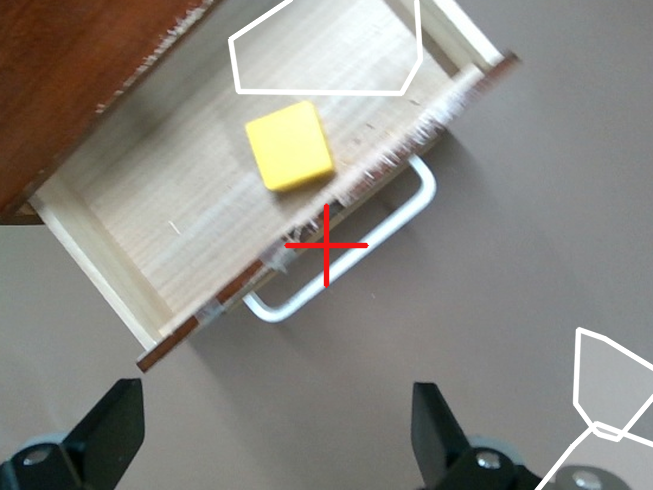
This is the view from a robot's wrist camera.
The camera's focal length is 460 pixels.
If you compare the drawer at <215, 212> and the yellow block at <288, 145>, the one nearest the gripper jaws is the yellow block.
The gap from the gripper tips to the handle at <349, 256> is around 0.18 m.
